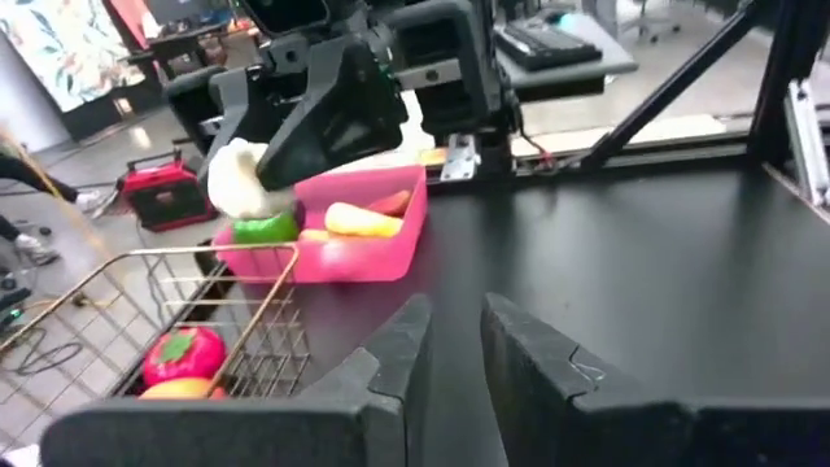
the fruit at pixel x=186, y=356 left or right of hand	Left
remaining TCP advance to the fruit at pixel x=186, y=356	221 millimetres
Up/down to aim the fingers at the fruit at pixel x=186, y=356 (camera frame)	Down
